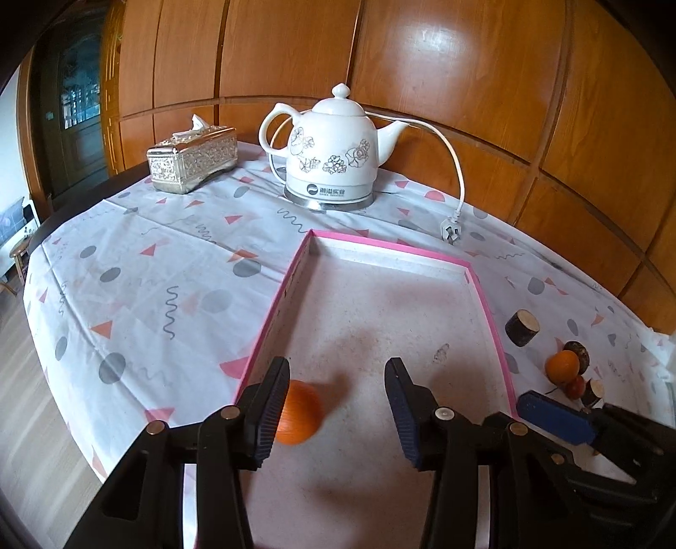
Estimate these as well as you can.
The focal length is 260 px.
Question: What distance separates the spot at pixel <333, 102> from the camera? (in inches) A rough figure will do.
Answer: That's 12 inches.

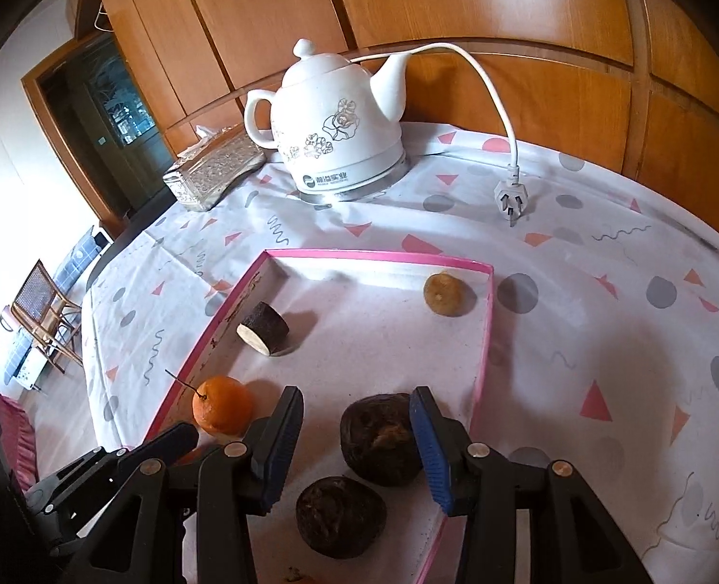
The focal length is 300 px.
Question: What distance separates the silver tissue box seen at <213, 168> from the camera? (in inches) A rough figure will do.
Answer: That's 17 inches.

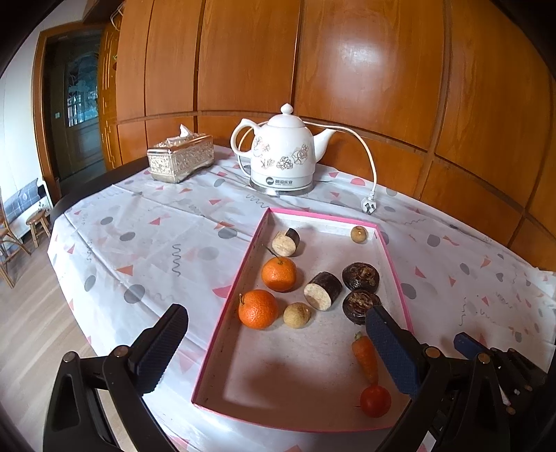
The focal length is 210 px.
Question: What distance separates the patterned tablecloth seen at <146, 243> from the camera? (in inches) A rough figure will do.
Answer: That's 12 inches.

